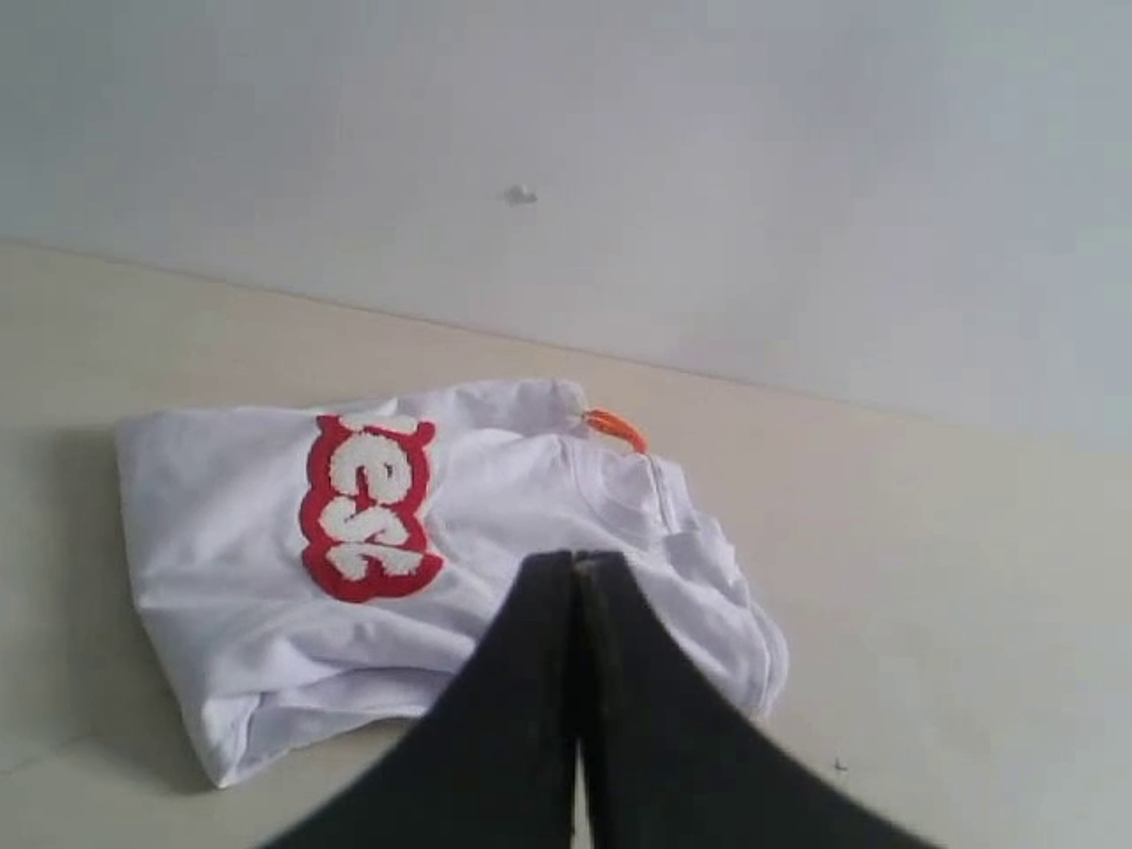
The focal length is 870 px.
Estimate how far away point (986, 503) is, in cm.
75.7
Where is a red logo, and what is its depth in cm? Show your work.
Pixel: (367, 464)
Edges: (299, 511), (419, 505)
Size in the image = sqrt((419 - 299)^2 + (511 - 505)^2) = 120 px
Physical size: about 6.7 cm
Distance from the camera = focal length * physical size / size in the image = 870 * 6.7 / 120 = 48.6 cm
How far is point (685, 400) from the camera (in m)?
0.74
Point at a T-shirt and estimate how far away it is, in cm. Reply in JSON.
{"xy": [328, 556], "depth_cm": 42.1}
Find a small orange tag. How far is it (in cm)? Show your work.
Pixel: (607, 423)
Edges: (587, 412), (647, 443)
Size in the image = sqrt((647 - 587)^2 + (443 - 412)^2) = 68 px
Physical size: about 4.7 cm
Distance from the camera = focal length * physical size / size in the image = 870 * 4.7 / 68 = 60.1 cm
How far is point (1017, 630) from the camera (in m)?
0.62
